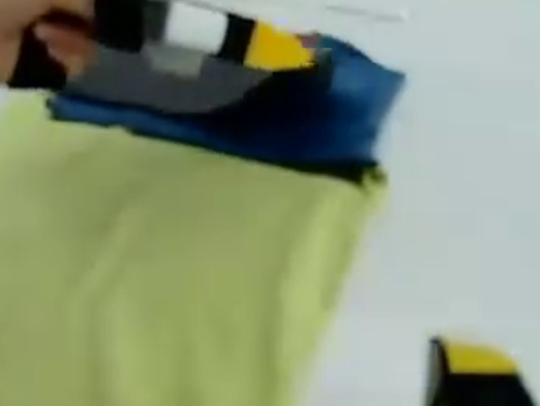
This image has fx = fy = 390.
Calculate the distance from the blue garment @ x=341, y=100 to point x=531, y=119. (in centimeters) Round it. Leave out the unit.

19

Could you work out the distance between point x=107, y=357 and point x=428, y=126, in centimeters? Round it. Leave out the unit.

28

Of the blue garment @ x=341, y=100 and point x=43, y=211, which is a longer way from the camera?

blue garment @ x=341, y=100

Which is closest to the camera between point x=422, y=299 and point x=428, y=126?

point x=422, y=299

Can you tell how far point x=531, y=119 is from the camera, in centimeters? Round it. Leave out the unit.

30

Tell me the distance from the camera to point x=107, y=357. (in centimeters) Round it. Leave out the unit.

17

Does point x=524, y=117 sit beyond the 60 cm mark from the camera? Yes or no?

no

